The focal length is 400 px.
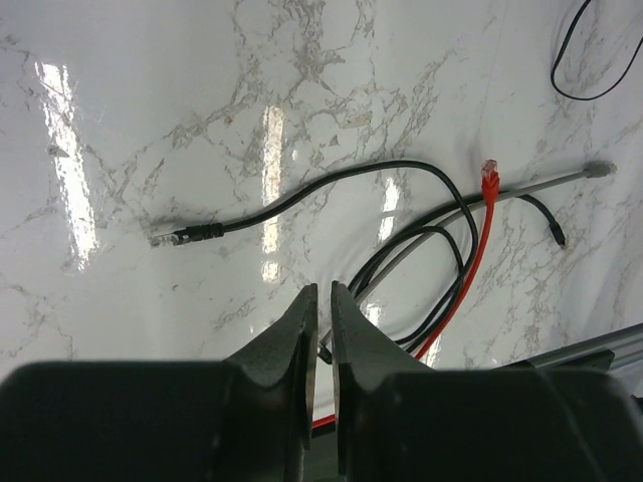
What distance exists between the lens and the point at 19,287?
0.769 feet

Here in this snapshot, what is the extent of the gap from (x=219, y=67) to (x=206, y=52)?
0.034 ft

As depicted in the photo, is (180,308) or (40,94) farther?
(180,308)

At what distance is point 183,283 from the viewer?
0.276 metres

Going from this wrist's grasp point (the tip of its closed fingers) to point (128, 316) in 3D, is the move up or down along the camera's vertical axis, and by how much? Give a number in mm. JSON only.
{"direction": "down", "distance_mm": 33}

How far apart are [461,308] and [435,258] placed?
85mm

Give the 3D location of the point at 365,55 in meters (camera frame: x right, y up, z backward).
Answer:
(0.025, 0.123, -0.259)

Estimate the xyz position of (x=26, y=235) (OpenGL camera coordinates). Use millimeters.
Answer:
(-173, 4, -224)

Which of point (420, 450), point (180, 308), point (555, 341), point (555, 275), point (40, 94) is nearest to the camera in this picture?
point (420, 450)

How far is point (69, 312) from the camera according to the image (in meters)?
0.253

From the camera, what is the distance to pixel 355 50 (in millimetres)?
254

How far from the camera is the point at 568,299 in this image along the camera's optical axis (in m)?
0.495

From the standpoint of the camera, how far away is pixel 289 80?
0.246 meters

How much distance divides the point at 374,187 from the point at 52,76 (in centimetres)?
21.1

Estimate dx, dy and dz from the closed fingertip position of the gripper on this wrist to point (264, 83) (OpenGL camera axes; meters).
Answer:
(-0.037, 0.116, -0.092)

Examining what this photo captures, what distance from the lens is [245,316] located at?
30.9cm

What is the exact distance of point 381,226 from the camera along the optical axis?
0.325 metres

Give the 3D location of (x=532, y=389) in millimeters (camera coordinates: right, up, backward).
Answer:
(17, -12, -32)

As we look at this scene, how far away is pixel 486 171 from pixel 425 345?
197 millimetres

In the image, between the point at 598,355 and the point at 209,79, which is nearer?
the point at 209,79

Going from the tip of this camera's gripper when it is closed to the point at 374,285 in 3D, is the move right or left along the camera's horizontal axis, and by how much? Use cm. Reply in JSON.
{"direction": "right", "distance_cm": 4.2}

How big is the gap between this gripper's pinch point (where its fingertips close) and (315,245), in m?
0.159

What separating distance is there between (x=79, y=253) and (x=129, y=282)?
0.115 ft

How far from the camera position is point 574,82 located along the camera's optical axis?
0.342 meters

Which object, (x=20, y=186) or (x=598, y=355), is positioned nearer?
(x=20, y=186)

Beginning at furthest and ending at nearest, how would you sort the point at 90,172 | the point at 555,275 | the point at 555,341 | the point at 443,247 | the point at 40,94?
the point at 555,341 > the point at 555,275 > the point at 443,247 > the point at 90,172 > the point at 40,94

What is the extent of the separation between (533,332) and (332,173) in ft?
1.227
